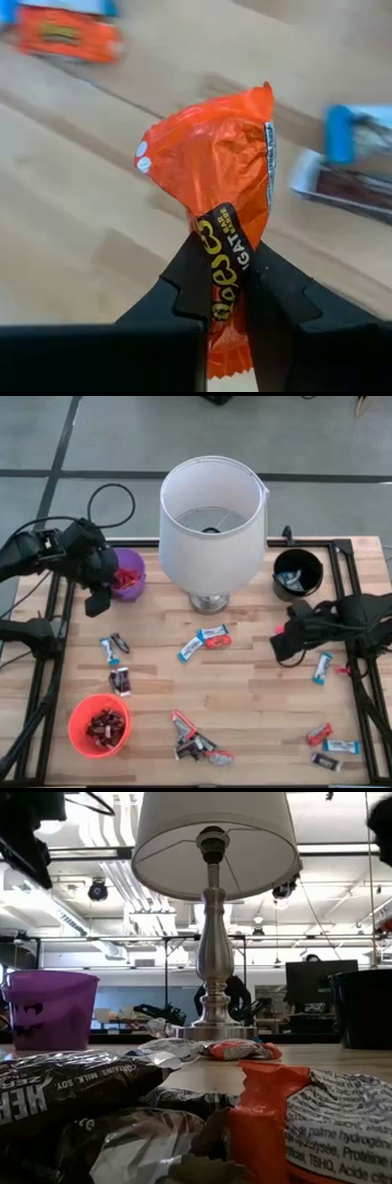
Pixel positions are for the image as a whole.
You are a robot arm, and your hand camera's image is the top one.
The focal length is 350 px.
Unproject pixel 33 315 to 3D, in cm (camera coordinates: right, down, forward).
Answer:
(-13.3, 9.7, 29.1)

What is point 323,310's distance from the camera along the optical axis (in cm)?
6.2

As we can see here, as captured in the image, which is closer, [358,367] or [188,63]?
[358,367]

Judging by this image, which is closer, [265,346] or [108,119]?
[265,346]

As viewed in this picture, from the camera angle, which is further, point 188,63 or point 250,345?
point 188,63

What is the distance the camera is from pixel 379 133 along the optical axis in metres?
0.194

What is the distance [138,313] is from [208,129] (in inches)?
1.88

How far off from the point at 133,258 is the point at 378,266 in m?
0.164

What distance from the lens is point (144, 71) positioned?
0.796 feet

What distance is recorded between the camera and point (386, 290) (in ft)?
0.707

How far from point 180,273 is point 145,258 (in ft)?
0.607

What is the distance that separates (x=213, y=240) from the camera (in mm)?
84

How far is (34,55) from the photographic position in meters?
0.264

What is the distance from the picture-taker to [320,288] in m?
0.070

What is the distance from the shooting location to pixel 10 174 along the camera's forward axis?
282mm

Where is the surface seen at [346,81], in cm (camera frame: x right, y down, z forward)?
(9.0, -6.9, 20.9)

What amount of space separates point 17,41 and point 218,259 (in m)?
0.265

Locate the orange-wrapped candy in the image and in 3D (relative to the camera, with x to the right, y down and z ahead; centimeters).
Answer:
[218, 180], at (0.5, -0.4, 8.6)
